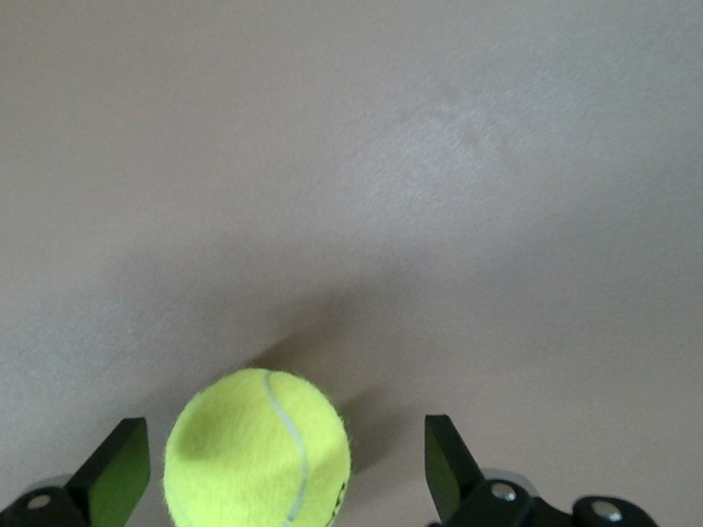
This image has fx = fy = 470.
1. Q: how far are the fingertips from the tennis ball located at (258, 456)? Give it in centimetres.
1.6 cm.
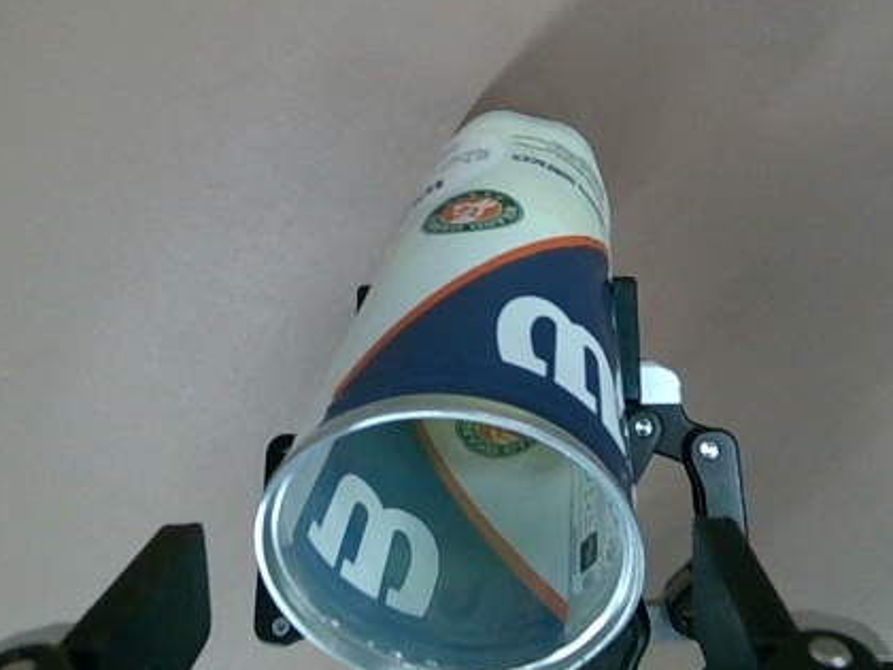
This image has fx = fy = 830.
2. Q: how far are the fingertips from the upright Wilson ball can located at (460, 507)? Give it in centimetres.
5.3 cm.
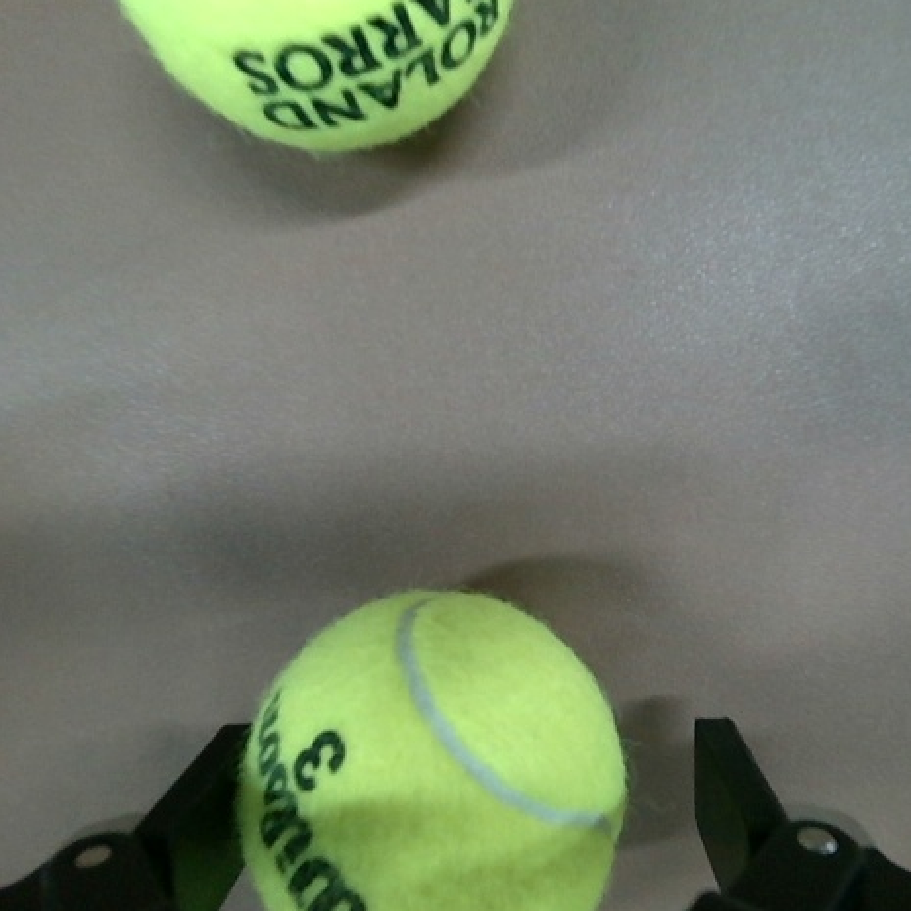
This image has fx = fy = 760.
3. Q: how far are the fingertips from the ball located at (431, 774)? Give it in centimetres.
5.8 cm.
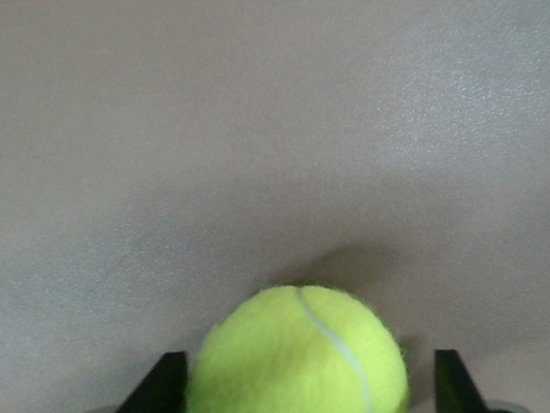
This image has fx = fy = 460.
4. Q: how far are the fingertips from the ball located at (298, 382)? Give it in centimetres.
4.5 cm.
